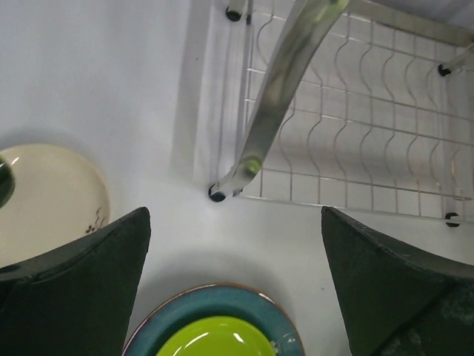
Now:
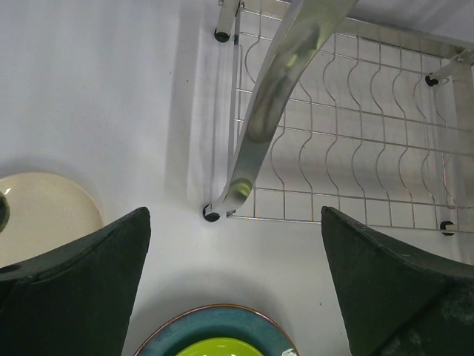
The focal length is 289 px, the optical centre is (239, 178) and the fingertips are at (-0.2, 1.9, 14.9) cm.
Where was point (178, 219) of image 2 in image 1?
[183, 198]
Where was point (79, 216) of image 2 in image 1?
[85, 191]
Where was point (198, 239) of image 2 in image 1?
[202, 218]
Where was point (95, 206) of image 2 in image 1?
[101, 181]
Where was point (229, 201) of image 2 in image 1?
[238, 178]
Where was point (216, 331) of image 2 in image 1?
[218, 309]
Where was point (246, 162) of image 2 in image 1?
[257, 139]
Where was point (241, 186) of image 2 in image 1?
[251, 163]
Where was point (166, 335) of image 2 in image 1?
[168, 311]
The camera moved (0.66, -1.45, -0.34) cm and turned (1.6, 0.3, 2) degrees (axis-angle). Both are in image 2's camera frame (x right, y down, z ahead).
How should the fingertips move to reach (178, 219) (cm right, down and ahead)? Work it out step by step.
In image 1: (183, 198)
Lens distortion: small
With the camera's turn undone = (183, 198) rotated by (-1.6, -0.3, -2) degrees = (182, 208)
Disparity in y = 208 − 219 = -11 px
Pixels from centre = 208 − 178 = 30 px
Depth = (focal length × move down − pixels from centre × move ahead) ÷ disparity = (289 × (-1.45) − 30 × (-0.34)) ÷ (-11) = (-419.05 − (-10.2)) ÷ (-11) = -408.85 ÷ (-11) = 37.2 cm
Right of the camera = (x − centre x) × depth ÷ focal length = (178 − 239) × 37.2 ÷ 289 = -7.9 cm
Down from the camera = (y − centre y) × depth ÷ focal length = (219 − 178) × 37.2 ÷ 289 = 5.3 cm
From the fingertips = (right, down, depth) − fingertips = (-7.9, 5.3, 37.2) − (-0.2, 1.9, 14.9) = (-7.7, 3.4, 22.3) cm
Between the fingers? no
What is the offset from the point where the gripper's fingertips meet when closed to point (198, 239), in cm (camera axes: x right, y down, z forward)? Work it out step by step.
In image 1: (202, 218)
Lens distortion: small
With the camera's turn undone = (202, 218) rotated by (-1.6, -0.3, -2) degrees = (202, 228)
Disparity in y = 228 − 239 = -11 px
Pixels from centre = 228 − 178 = 50 px
Depth = (focal length × move down − pixels from centre × move ahead) ÷ disparity = (289 × (-1.45) − 50 × (-0.34)) ÷ (-11) = (-419.05 − (-17)) ÷ (-11) = -402.05 ÷ (-11) = 36.6 cm
Right of the camera = (x − centre x) × depth ÷ focal length = (198 − 239) × 36.6 ÷ 289 = -5.2 cm
Down from the camera = (y − centre y) × depth ÷ focal length = (239 − 178) × 36.6 ÷ 289 = 7.7 cm
From the fingertips = (right, down, depth) − fingertips = (-5.2, 7.7, 36.6) − (-0.2, 1.9, 14.9) = (-5.0, 5.8, 21.7) cm
Between the fingers? no
